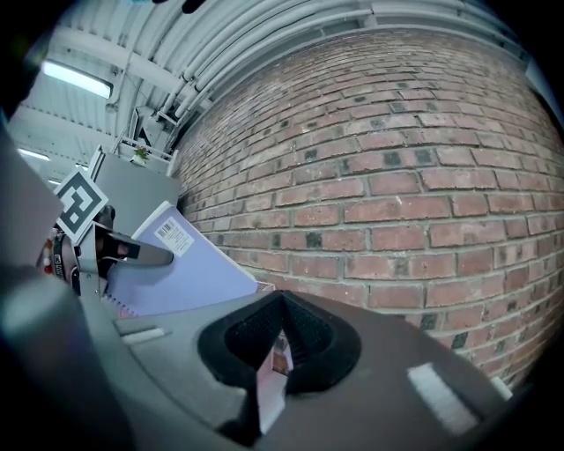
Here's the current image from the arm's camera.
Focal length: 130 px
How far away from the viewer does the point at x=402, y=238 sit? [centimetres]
Around 20.7 cm.
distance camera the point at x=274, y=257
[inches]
Around 13.8 in.
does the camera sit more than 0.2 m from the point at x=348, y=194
Yes.
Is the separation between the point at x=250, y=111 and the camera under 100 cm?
Yes.
